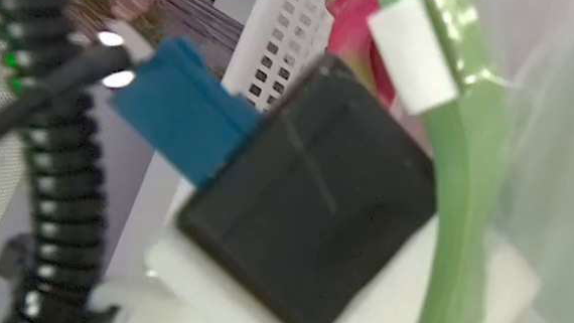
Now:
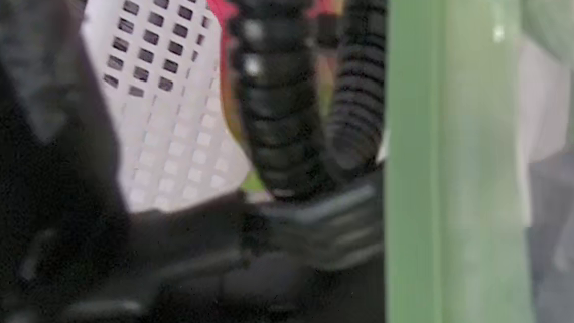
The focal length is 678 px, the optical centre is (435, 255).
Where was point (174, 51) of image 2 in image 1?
hidden
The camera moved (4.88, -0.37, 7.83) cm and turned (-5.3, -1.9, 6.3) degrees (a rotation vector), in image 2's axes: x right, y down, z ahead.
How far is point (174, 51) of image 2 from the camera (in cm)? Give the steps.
Same point in image 1: hidden, so can't triangulate
Depth by eye ≈ 39.0 cm
